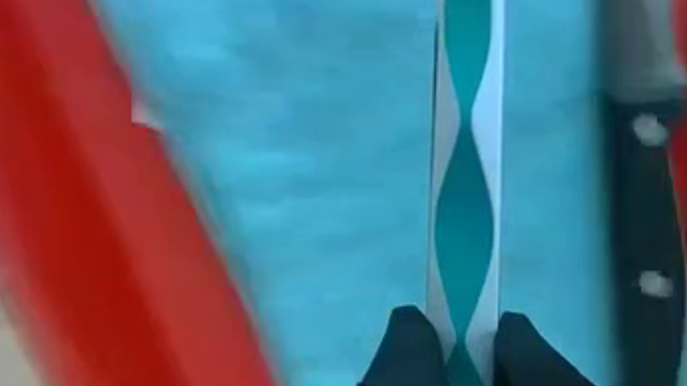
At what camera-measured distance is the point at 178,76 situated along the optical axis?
16.4 cm

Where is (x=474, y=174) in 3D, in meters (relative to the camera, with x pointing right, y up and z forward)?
(0.020, 0.003, 0.098)

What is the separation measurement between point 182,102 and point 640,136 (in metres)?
0.12

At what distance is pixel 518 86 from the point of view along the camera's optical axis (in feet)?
0.53

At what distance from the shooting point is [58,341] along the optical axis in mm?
182

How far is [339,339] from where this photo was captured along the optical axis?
17.9cm

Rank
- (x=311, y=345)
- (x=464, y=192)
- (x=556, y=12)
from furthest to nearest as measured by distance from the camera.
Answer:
(x=311, y=345)
(x=556, y=12)
(x=464, y=192)

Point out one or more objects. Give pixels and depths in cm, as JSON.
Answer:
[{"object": "teal-handled utensil", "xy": [466, 172], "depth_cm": 9.9}]

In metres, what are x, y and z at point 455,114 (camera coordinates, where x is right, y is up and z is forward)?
(0.018, 0.012, 0.101)

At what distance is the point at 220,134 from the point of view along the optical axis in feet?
0.55

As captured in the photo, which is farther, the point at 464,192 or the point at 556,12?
the point at 556,12

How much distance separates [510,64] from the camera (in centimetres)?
16.0

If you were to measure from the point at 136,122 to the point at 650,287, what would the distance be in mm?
142

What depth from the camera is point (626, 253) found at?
167 millimetres

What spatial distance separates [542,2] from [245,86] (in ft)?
0.25

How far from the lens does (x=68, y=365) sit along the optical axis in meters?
0.18

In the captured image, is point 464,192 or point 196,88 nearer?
point 464,192

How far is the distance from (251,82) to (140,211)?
4.6cm
